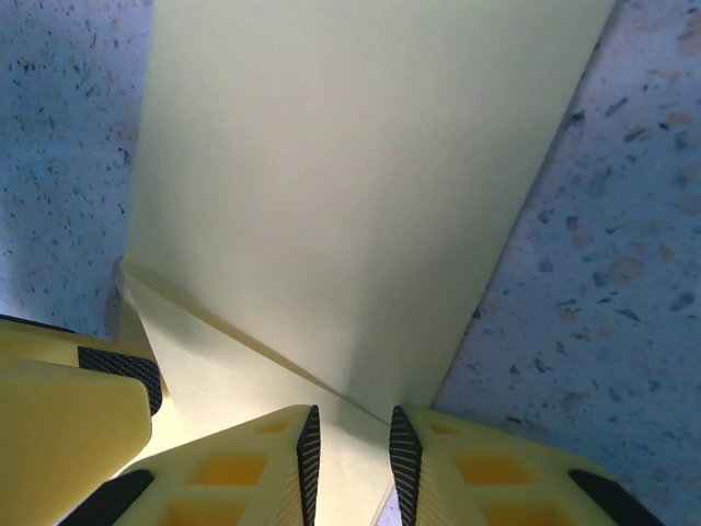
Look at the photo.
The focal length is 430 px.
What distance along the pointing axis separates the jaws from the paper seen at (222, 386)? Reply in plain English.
22mm from the fingertips.
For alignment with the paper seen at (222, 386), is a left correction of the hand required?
Yes.
